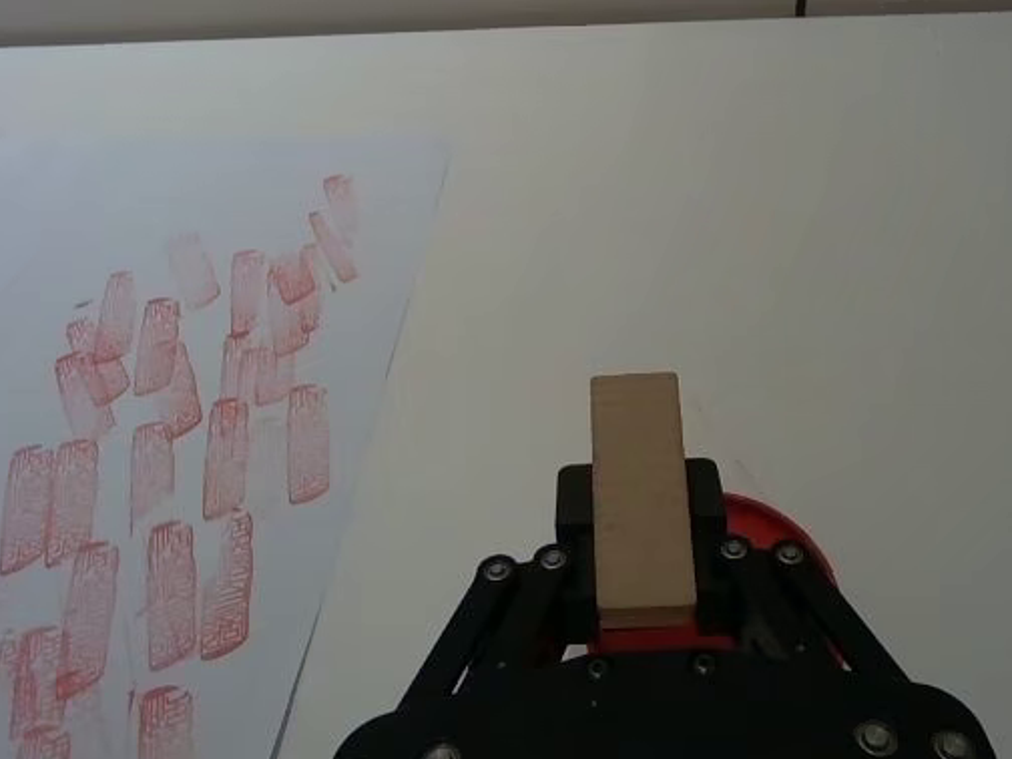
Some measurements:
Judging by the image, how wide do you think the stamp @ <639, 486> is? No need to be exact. approx. 2 cm
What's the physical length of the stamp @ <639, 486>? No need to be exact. approx. 5 cm
